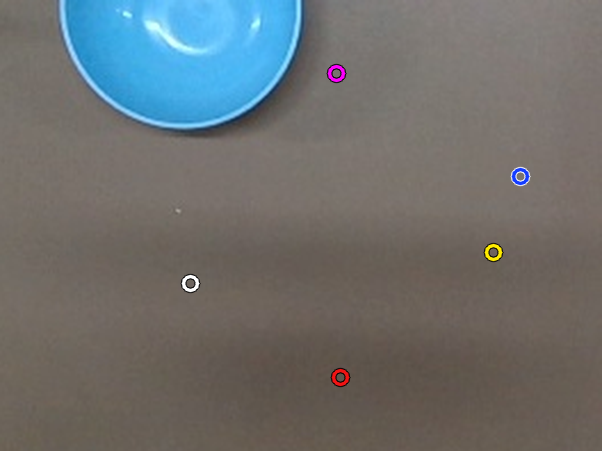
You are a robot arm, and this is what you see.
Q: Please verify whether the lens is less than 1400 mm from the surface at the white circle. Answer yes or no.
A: yes
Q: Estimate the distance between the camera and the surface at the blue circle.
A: about 547 mm
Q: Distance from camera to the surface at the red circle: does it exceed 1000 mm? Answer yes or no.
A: no
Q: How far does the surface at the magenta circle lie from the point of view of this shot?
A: about 545 mm
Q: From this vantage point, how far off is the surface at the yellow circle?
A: about 558 mm
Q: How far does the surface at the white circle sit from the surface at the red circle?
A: about 114 mm
